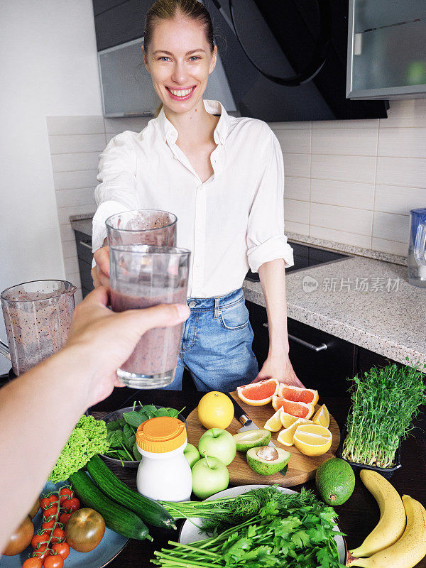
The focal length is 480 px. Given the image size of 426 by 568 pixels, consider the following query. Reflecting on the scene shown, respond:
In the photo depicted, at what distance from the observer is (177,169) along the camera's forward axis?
148 cm

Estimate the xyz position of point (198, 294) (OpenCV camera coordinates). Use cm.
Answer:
(-5, 3, 155)

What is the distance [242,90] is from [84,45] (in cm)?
138

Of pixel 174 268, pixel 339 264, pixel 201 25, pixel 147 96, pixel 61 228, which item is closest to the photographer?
pixel 174 268

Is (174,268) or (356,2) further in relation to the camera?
(356,2)

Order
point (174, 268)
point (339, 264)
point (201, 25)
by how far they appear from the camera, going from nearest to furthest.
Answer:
point (174, 268) → point (201, 25) → point (339, 264)

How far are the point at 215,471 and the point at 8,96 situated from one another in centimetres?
278

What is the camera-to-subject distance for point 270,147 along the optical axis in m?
1.51

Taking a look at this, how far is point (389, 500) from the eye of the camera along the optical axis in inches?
32.1

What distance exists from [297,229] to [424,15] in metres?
1.20

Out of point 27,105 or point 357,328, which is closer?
point 357,328

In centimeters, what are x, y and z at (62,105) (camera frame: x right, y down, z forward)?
(-96, -114, 306)

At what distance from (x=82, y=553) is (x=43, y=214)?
2.68m

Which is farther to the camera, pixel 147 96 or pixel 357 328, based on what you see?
pixel 147 96

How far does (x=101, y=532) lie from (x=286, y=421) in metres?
0.46

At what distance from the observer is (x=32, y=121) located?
298 cm

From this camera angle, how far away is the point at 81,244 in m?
3.09

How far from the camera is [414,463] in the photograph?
3.13 ft

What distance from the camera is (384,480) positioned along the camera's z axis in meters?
0.87

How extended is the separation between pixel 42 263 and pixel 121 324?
2.84 meters

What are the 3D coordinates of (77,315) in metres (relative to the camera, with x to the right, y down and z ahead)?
(-0.16, 0.04, 0.58)

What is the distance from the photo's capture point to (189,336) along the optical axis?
153 cm

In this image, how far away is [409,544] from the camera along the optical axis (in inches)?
28.9
